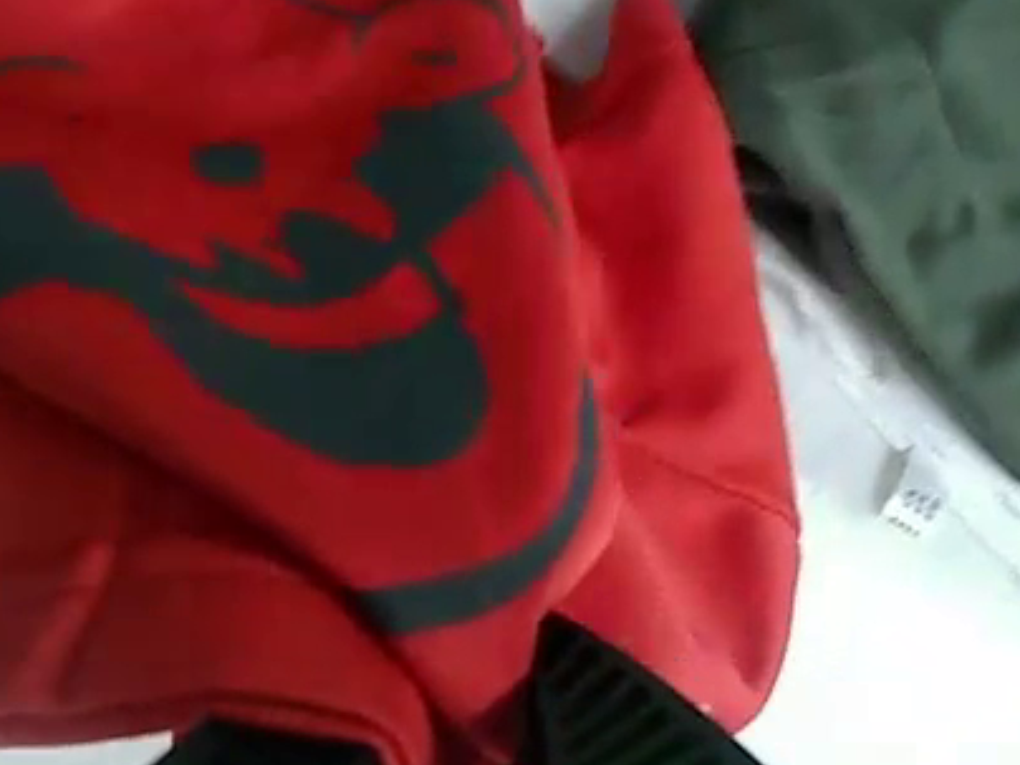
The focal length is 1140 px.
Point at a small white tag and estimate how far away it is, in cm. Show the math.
Pixel: (912, 508)
Edges: (904, 534), (931, 466)
Size in pixels = √((931 - 904)² + (534 - 466)²) = 73 px
Real size ≈ 1.6 cm
Distance = focal length × real size / size in pixels = 1140 × 1.6 / 73 = 25.0 cm
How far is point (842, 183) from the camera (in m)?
0.202
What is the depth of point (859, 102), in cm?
20.4
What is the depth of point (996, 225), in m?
0.222
